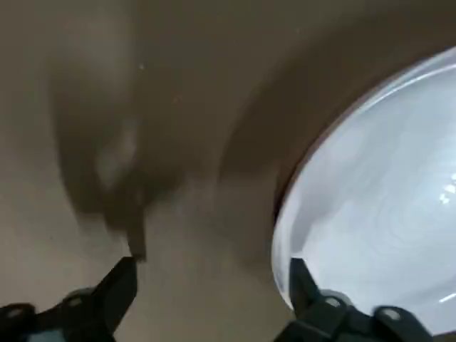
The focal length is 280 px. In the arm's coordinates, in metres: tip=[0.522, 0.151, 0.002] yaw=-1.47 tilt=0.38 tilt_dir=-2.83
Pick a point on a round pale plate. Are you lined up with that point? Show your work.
Round pale plate: at (370, 213)
Spot straight below the gripper: (214, 255)
Error right in the image ≈ 0.084 m
Error up in the image ≈ 0.030 m
Image right, in the arm's axes = (cos(yaw), sin(yaw)) = (cos(-1.47), sin(-1.47)) = (0.101, -0.995)
Image up, in the arm's axes = (-sin(yaw), cos(yaw)) = (0.995, 0.101)
Move = error right × image right + error up × image up = 0.084 × (0.101, -0.995) + 0.030 × (0.995, 0.101) = (0.038, -0.081) m
Goal = tip + move = (0.522, 0.151) + (0.038, -0.081) = (0.560, 0.070) m
Distance to move = √(0.038² + (-0.081)²) = 0.089 m
Lined up (within 0.02 m)? 0.089 ≥ 0.02, so no
